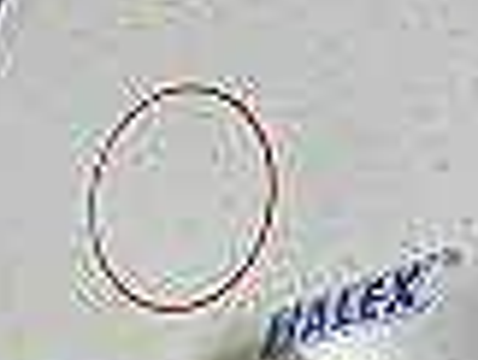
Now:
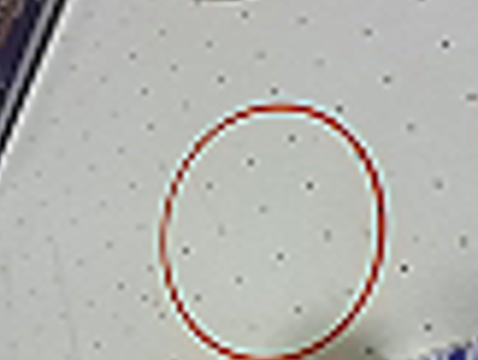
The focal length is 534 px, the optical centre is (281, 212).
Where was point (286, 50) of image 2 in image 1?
[204, 38]
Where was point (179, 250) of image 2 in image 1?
[106, 212]
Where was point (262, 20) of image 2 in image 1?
[187, 10]
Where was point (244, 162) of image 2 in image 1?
[163, 137]
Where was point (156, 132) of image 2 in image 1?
[90, 105]
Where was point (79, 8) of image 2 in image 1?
out of view
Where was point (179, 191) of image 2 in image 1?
[108, 159]
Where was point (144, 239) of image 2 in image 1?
[75, 201]
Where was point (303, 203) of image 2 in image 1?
[211, 175]
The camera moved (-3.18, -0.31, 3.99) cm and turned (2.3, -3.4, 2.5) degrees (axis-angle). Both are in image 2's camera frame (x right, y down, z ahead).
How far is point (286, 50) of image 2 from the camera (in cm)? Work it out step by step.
In image 1: (204, 38)
Lens distortion: small
Corrected for the turn = (204, 38) rotated by (-2.3, 3.4, -2.5) degrees = (230, 65)
Parallax in x = 230 − 286 = -56 px
Pixels from centre = 230 − 281 = -51 px
Depth = (focal length × move right − pixels from centre × move ahead) / parallax = (534 × (-3.18) − (-51) × 3.99) / (-56) = (-1698.12 − (-203.49)) / (-56) = -1494.63 / (-56) = 26.7 cm
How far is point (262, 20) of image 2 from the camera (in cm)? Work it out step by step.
In image 1: (187, 10)
Lens distortion: small
Corrected for the turn = (187, 10) rotated by (-2.3, 3.4, -2.5) degrees = (212, 39)
Parallax in x = 212 − 262 = -50 px
Pixels from centre = 212 − 281 = -69 px
Depth = (focal length × move right − pixels from centre × move ahead) / parallax = (534 × (-3.18) − (-69) × 3.99) / (-50) = (-1698.12 − (-275.31)) / (-50) = -1422.81 / (-50) = 28.5 cm
